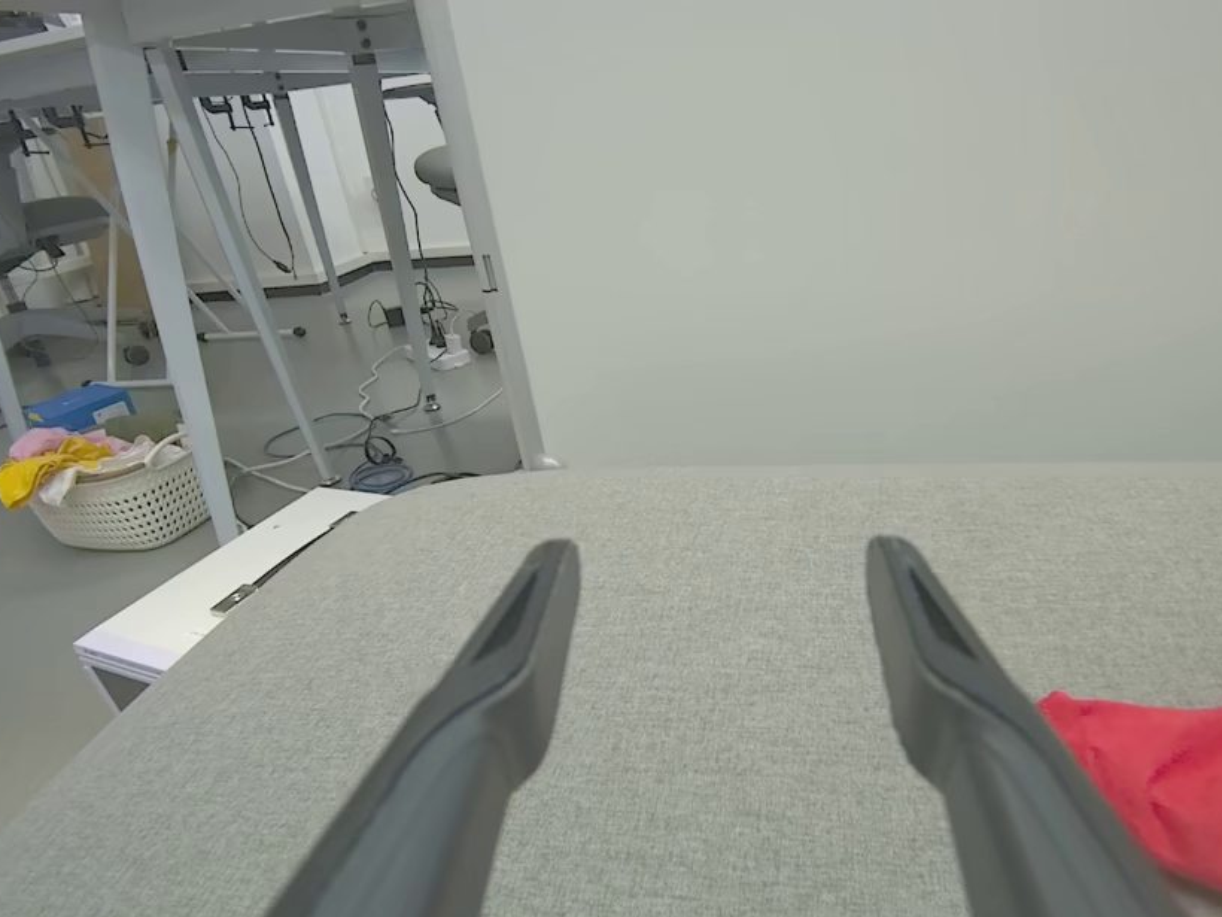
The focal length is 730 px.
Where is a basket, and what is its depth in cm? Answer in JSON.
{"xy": [127, 512], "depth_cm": 116.2}
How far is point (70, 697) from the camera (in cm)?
94.5
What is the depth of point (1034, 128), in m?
0.533
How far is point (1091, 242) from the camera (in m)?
0.566
